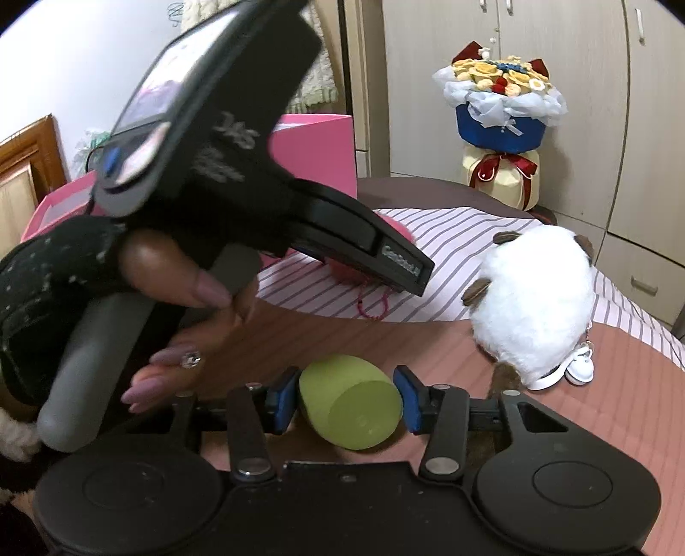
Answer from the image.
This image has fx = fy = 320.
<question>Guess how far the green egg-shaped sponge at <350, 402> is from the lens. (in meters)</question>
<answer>0.106 meters, roughly.</answer>
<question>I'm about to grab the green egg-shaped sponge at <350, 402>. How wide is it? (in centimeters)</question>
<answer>The green egg-shaped sponge at <350, 402>: about 3.3 centimeters.</answer>
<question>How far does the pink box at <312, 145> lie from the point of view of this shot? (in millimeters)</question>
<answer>Close to 243 millimeters.</answer>
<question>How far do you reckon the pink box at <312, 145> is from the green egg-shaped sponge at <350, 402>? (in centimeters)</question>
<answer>roughly 21.7 centimeters</answer>
